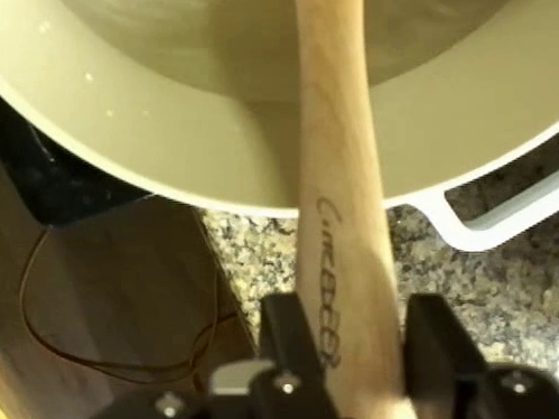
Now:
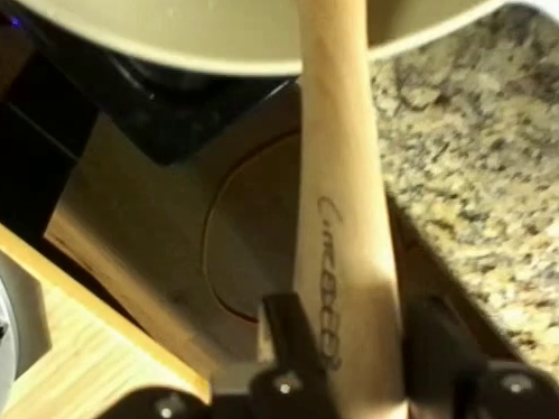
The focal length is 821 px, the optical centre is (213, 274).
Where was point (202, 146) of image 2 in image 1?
[86, 217]
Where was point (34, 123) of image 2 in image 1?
out of view
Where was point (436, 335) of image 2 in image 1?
on the gripper
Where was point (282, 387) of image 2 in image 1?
on the gripper
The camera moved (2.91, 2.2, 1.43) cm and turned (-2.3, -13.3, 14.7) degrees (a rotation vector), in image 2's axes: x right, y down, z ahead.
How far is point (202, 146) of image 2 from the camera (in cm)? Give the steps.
Match in image 1: (86, 217)
Lens distortion: small
Without the rotation = (86, 217) rotated by (2.3, 13.3, -14.7) degrees = (261, 194)
Shift in x = 261 − 202 = 59 px
Pixels from centre = 261 − 213 = 48 px
Depth = (focal length × move right − pixels from centre × move ahead) ÷ shift = (821 × 2.91 − 48 × 1.43) ÷ 59 = (2389.11 − 68.64) ÷ 59 = 2320.47 ÷ 59 = 39.3 cm
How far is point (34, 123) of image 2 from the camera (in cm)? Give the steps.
Match in image 1: out of view, so can't triangulate
Depth by eye ≈ 68.3 cm
